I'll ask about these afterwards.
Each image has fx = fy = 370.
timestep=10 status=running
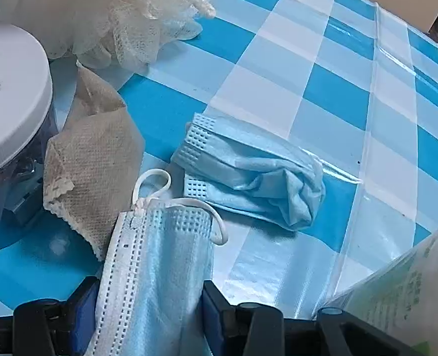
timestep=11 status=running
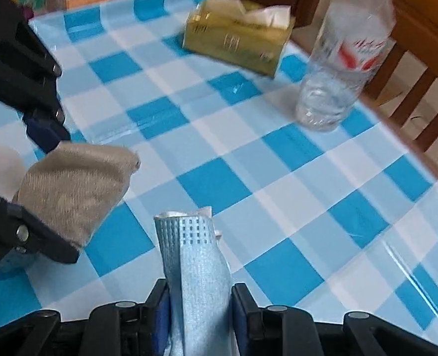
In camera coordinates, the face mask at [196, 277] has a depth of 128 millimeters.
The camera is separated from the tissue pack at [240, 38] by 453 millimeters.
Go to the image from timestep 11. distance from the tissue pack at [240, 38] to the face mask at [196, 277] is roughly 390 millimeters
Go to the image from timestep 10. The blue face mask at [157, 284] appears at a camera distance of 138 millimeters.
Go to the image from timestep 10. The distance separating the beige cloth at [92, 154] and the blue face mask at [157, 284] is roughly 58 millimeters.
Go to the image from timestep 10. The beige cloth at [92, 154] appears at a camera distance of 144 millimeters.
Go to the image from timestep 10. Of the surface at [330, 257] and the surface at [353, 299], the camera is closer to the surface at [353, 299].
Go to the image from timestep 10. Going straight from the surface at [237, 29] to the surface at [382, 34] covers 203 millimeters.
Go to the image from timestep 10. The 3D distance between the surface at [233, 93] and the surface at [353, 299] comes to 160 millimeters.
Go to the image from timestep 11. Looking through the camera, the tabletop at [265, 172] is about 384 millimeters away.
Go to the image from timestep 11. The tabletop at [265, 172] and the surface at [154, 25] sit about 298 millimeters from each other.
